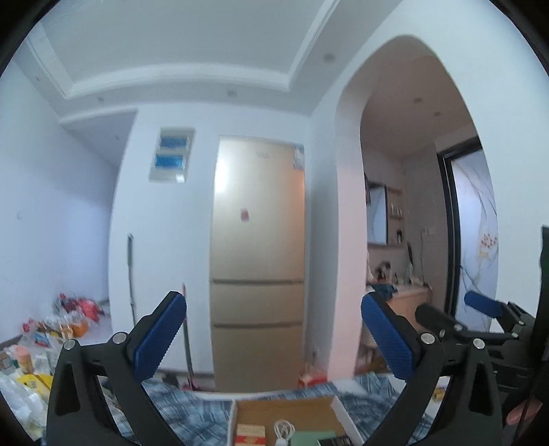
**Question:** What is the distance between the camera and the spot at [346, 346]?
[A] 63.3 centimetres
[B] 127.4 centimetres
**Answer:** [B] 127.4 centimetres

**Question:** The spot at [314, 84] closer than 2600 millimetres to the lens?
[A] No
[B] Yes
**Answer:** [B] Yes

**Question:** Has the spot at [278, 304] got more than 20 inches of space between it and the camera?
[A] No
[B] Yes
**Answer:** [B] Yes

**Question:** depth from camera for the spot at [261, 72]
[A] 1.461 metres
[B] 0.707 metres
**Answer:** [A] 1.461 metres

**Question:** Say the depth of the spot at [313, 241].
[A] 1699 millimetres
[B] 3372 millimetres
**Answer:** [A] 1699 millimetres

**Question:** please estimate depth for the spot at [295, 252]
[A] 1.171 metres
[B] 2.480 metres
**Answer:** [A] 1.171 metres

